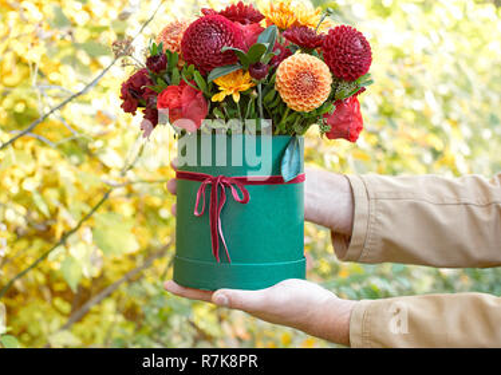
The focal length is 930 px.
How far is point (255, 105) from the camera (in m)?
0.97
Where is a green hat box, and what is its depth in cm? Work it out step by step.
Pixel: (240, 222)
Endpoints: (235, 134), (243, 288)
Apparent size = √((243 − 235)² + (288 − 134)²) = 154 px
Physical size ≈ 16.4 cm
Depth = focal length × physical size / apparent size = 930 × 16.4 / 154 = 99.0 cm
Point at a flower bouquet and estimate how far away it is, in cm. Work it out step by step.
Pixel: (247, 130)
Endpoints: (215, 288), (271, 4)
Apparent size = √((271 − 215)² + (288 − 4)²) = 289 px
Physical size ≈ 30.6 cm
Depth = focal length × physical size / apparent size = 930 × 30.6 / 289 = 98.5 cm
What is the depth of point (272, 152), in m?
0.98
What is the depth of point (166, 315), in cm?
151.2
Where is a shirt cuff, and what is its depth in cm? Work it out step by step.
Pixel: (358, 224)
Endpoints: (347, 260), (362, 178)
Apparent size = √((362 − 347)² + (260 − 178)²) = 83 px
Physical size ≈ 10.2 cm
Depth = focal length × physical size / apparent size = 930 × 10.2 / 83 = 114.3 cm
